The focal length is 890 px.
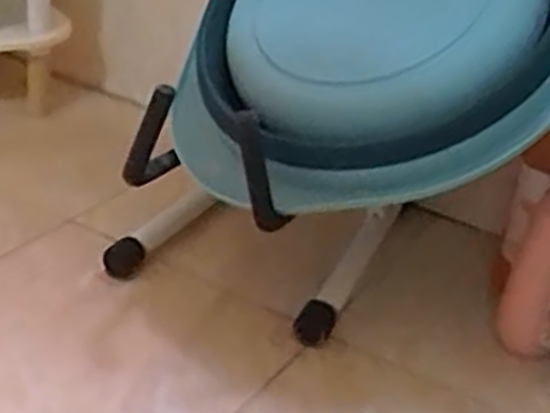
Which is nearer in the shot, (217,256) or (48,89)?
(217,256)

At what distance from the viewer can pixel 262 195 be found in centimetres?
69.7

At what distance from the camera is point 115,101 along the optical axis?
126.2 cm

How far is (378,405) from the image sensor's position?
2.376 feet

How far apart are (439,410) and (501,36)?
30.9 cm

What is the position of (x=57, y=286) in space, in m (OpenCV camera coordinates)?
(-0.198, 0.072, 0.822)

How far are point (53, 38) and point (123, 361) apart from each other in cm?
51.5

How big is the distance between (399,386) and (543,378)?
0.126 metres

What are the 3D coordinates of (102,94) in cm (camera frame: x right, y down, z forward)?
(-24.6, -16.1, 127.1)

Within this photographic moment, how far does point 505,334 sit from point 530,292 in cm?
4.8

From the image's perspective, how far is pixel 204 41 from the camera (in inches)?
32.19

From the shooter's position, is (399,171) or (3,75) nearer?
(399,171)

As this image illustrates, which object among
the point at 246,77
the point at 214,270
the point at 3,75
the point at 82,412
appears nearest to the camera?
the point at 82,412

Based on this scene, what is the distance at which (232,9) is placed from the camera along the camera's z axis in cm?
82.2

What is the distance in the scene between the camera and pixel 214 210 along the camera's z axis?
39.68 inches

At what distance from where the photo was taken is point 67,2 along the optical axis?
119.7 cm

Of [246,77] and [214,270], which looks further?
[214,270]

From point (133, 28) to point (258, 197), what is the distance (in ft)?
1.800

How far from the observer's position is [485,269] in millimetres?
909

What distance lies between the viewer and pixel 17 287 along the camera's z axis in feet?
2.670

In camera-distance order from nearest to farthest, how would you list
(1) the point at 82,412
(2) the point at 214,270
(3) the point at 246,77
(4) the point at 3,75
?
(1) the point at 82,412, (3) the point at 246,77, (2) the point at 214,270, (4) the point at 3,75

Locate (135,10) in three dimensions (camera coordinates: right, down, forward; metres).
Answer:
(-0.183, -0.256, 1.157)

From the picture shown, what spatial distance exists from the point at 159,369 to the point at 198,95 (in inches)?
9.36
